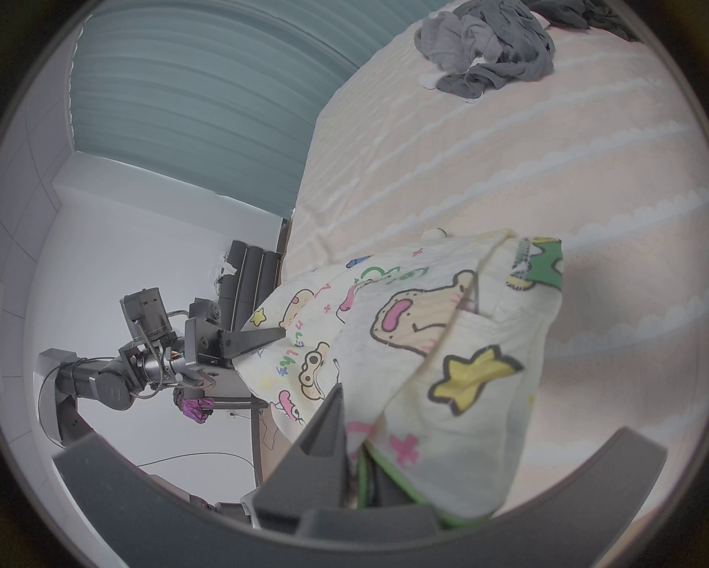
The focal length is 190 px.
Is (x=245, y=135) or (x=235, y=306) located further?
(x=235, y=306)

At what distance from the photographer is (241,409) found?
1564 mm

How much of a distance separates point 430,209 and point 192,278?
6.664 ft

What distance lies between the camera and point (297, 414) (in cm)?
15.1

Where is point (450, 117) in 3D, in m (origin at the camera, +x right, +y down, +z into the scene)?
(0.139, -0.238, 0.202)

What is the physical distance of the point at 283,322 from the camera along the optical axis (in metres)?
0.20

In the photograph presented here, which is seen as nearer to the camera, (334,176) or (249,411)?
(334,176)

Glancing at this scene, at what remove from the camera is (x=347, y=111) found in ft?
1.75

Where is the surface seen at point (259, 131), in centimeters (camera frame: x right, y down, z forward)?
(-75.7, -122.2, 118.3)

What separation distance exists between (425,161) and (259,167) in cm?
187.7

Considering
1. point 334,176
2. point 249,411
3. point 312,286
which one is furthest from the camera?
point 249,411

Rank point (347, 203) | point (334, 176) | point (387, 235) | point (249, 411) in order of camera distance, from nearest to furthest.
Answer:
point (387, 235) < point (347, 203) < point (334, 176) < point (249, 411)

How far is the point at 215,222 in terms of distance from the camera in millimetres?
1619

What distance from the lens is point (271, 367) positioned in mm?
164

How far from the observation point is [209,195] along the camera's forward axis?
159.6 centimetres

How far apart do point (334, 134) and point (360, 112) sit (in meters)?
0.15

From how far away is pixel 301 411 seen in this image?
150 mm

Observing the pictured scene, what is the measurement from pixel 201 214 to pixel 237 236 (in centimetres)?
44.3

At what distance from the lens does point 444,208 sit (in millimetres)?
191

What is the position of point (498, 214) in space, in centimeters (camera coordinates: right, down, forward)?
(13.3, -6.4, 14.4)

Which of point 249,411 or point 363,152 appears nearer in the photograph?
point 363,152

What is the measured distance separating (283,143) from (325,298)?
1.75 metres

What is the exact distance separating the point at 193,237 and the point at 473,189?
213.5 centimetres
